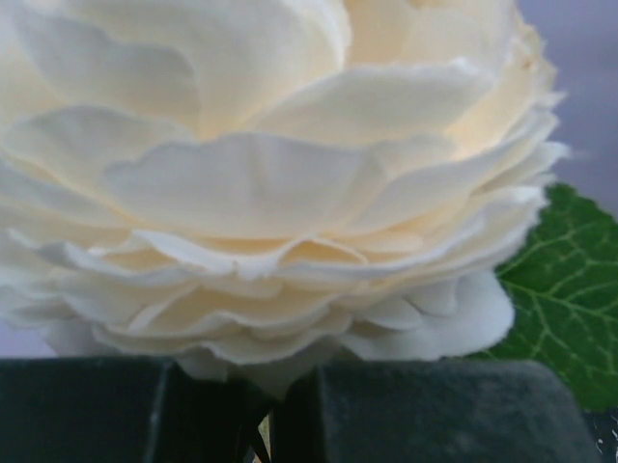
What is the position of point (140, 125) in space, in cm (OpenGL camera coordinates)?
(-2.4, 1.5, -5.8)

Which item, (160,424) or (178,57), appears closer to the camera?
(160,424)

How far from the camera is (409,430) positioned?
0.031 metres

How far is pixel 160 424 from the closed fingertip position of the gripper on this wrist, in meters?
0.115

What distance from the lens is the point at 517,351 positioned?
10.9cm

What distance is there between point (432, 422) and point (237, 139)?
0.042 meters

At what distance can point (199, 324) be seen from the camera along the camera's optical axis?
0.068 meters

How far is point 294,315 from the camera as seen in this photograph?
6.8 cm

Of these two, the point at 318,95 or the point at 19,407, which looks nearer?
the point at 19,407

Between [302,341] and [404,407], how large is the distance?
41 mm

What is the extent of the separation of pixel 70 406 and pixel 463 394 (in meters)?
0.030

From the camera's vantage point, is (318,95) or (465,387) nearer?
(465,387)

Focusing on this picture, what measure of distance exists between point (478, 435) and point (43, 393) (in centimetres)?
3.3

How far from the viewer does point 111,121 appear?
5.7cm

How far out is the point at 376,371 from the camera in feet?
0.112

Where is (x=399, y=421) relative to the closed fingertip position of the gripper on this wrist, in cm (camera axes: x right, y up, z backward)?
(2.6, 0.5, 11.6)

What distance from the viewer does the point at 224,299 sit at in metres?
0.068

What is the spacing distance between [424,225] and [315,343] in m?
0.027

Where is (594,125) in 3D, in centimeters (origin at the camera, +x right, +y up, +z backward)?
(43.6, 16.2, -69.0)

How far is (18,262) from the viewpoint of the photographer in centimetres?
6.8

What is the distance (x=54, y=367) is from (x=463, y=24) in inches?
2.72

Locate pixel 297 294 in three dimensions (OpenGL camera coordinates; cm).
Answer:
(-0.2, -1.0, -6.9)

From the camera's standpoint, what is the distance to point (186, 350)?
6.9cm
